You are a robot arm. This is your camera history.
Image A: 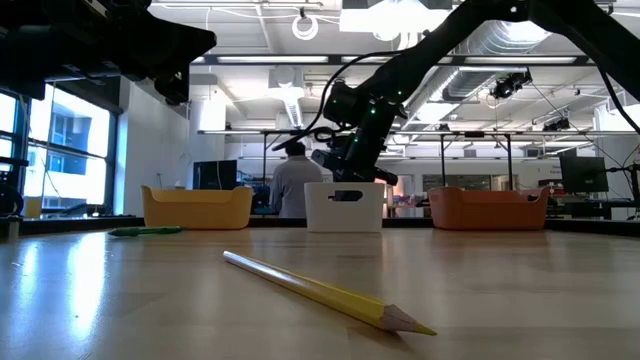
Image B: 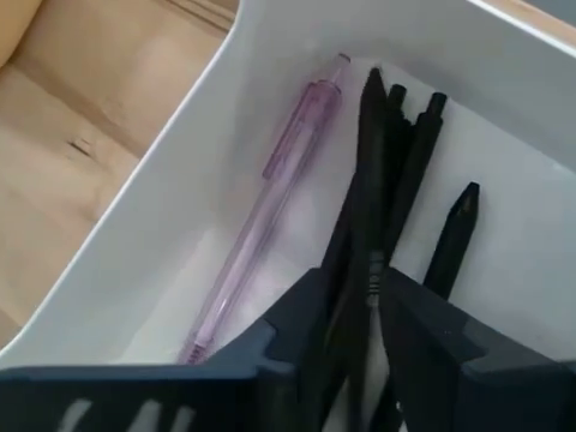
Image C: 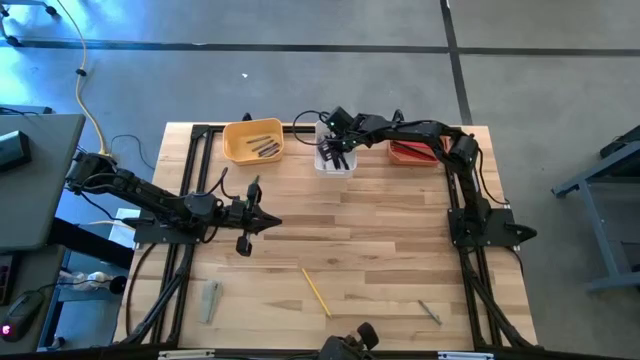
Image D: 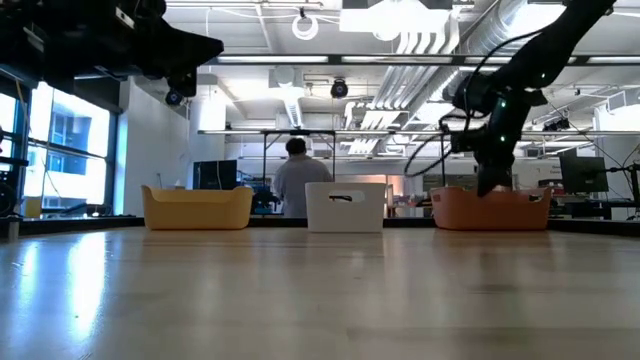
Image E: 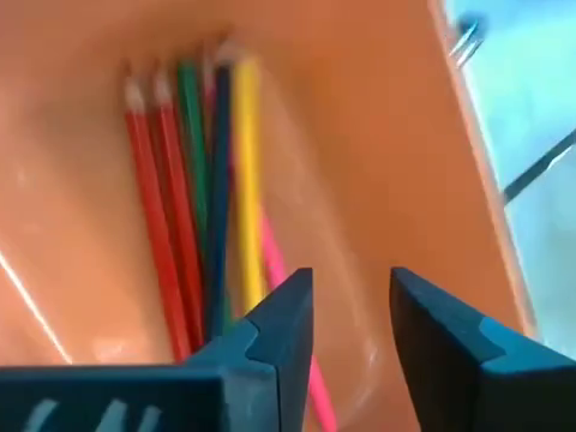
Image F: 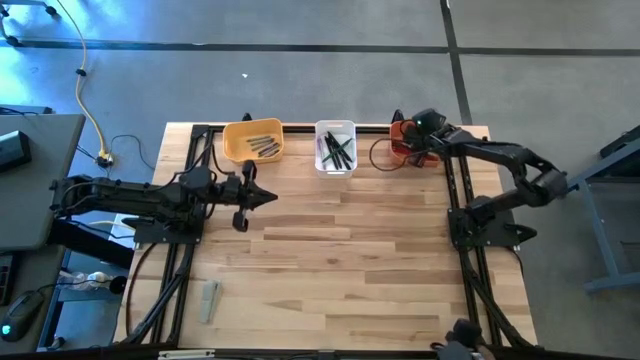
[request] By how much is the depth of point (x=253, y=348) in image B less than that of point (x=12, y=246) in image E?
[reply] 6.8 cm
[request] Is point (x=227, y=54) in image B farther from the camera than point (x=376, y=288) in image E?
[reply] no
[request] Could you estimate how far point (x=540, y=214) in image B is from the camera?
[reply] about 13.1 cm
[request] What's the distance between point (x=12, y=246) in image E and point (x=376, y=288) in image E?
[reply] about 14.9 cm
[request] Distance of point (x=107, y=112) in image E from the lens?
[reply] about 14.4 cm
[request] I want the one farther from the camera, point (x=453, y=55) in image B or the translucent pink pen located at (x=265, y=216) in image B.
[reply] the translucent pink pen located at (x=265, y=216) in image B
